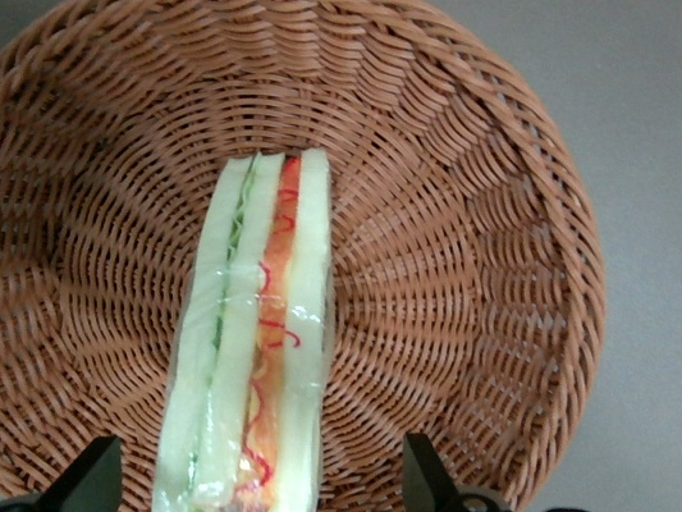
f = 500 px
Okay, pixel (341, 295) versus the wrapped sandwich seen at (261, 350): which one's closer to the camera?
The wrapped sandwich seen at (261, 350) is in front.

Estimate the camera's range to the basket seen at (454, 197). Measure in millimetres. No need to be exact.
It's roughly 240 mm from the lens.

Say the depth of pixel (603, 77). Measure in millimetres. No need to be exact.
It's roughly 242 mm from the lens.

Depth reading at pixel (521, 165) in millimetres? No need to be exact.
Depth: 197 mm.

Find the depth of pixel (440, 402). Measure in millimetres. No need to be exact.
It's about 263 mm away.

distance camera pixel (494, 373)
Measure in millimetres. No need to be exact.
Close to 245 mm.

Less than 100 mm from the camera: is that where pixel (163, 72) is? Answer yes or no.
No

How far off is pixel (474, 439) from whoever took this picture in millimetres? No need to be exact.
About 245 mm.

